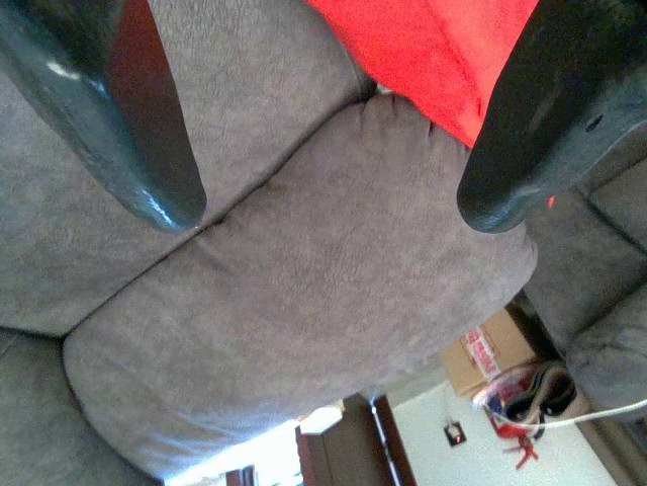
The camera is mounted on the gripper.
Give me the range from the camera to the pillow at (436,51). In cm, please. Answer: Roughly 26.2 centimeters from the viewpoint.
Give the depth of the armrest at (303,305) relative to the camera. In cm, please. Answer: That's 37.2 centimeters.
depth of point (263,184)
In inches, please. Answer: The camera is 15.6 inches from point (263,184).
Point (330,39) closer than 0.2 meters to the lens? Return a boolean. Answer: false
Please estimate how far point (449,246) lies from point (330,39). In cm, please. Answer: Around 20.2 centimeters.
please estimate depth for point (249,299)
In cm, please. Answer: I'd say 38.4 centimeters.
